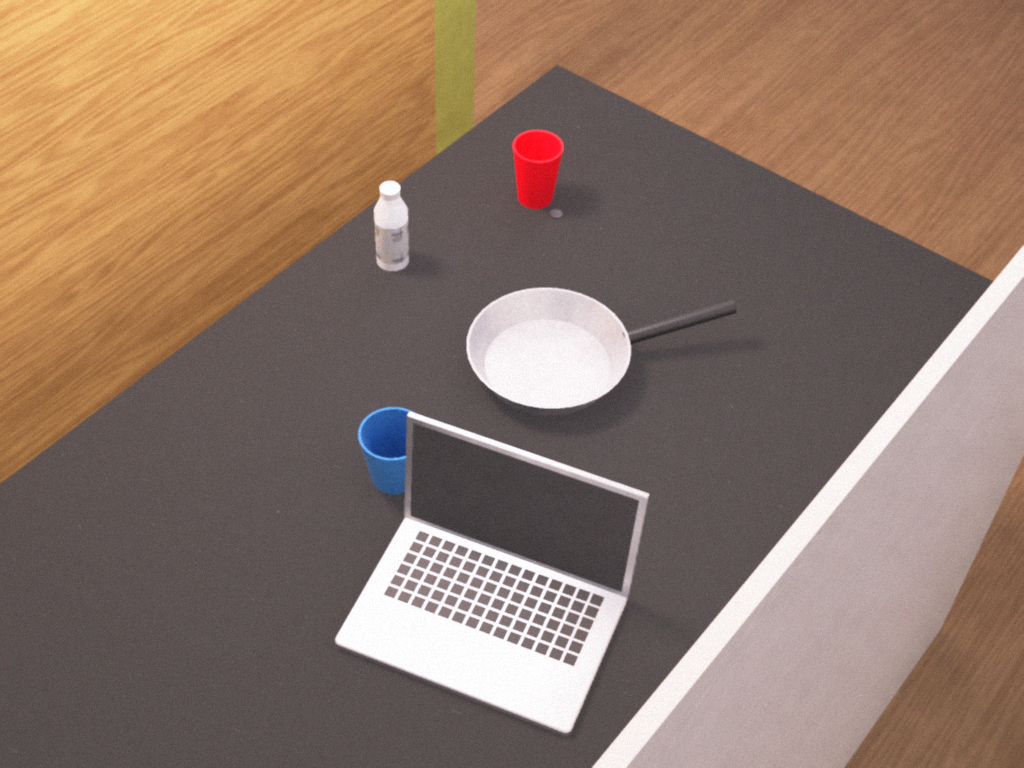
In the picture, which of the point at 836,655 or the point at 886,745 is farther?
the point at 886,745

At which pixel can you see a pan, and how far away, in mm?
[560,347], 2156 mm

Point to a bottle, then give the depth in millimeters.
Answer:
[391, 228], 2192 millimeters

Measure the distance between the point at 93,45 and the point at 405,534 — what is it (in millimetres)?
870

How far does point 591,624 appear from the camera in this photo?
71.92 inches

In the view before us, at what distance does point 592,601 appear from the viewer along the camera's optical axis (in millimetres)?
1850

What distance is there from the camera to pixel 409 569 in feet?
6.15

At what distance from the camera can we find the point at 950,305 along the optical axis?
224.8 centimetres

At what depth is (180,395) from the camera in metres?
2.08

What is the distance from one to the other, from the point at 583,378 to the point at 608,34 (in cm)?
234.4

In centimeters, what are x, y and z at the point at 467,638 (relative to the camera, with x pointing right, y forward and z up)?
(-5.6, 180.9, -32.0)

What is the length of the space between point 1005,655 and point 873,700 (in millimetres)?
513

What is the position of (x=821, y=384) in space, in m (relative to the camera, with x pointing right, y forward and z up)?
(0.458, 2.129, -0.001)

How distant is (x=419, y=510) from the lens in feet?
6.25

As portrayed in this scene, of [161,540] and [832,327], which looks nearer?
[161,540]

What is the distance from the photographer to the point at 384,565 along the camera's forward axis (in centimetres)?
187.8

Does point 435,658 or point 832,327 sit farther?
point 832,327

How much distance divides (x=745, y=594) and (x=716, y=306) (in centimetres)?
96.0

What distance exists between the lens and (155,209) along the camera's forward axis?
2410 mm
